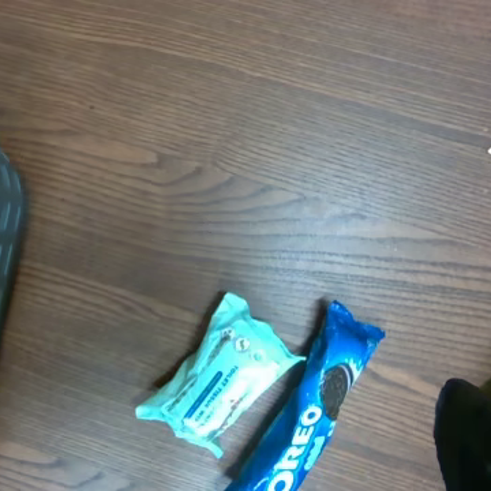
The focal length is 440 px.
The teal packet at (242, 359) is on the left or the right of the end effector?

right

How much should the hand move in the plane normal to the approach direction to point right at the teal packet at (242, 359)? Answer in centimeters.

right 3.6cm and down 16.6cm

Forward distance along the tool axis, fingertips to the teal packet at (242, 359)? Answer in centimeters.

around 21.0cm

